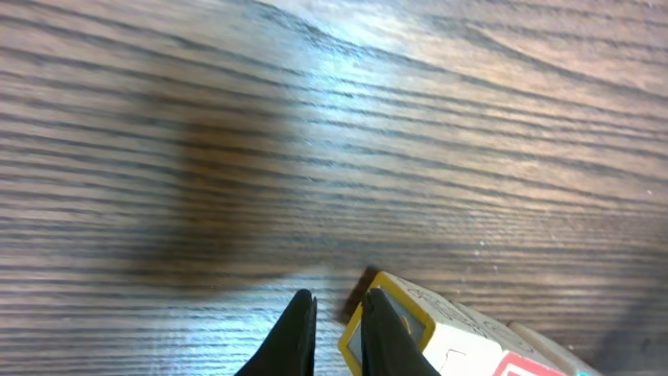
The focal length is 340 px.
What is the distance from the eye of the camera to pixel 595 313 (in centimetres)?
14.3

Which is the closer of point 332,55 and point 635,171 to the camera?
point 332,55

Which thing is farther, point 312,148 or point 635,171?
point 635,171

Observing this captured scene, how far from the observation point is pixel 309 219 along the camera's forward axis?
108 mm

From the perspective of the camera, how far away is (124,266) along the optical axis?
9.8cm

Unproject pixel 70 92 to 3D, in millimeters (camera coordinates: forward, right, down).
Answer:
(88, -69, -25)

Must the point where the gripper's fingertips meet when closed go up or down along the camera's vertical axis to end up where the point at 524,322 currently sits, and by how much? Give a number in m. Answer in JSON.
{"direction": "down", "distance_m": 0.020}

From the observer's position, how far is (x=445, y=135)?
0.372 ft

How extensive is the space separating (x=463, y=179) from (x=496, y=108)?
0.087ft

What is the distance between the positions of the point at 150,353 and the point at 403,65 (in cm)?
12.0

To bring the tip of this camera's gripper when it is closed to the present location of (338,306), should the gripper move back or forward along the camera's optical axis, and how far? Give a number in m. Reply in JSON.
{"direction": "forward", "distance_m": 0.020}

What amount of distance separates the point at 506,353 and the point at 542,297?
2.01 inches

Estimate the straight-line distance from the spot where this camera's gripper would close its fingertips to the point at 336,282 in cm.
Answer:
1.9

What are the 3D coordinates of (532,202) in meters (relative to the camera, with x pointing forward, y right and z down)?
(0.126, 0.074, 0.005)

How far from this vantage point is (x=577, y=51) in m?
0.119

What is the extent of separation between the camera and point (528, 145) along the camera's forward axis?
121 mm

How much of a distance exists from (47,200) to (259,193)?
0.185 feet

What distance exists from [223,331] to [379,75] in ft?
0.311

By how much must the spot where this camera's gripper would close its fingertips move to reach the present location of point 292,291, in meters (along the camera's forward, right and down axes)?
(0.016, -0.013, 0.000)

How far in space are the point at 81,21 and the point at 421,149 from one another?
101mm

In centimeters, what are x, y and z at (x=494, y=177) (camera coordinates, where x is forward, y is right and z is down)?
(12.0, 5.6, -0.4)

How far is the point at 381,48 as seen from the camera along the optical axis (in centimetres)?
10.4

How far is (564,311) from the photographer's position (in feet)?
0.456

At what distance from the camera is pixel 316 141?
0.342 feet

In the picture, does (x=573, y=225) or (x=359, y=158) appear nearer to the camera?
(x=359, y=158)
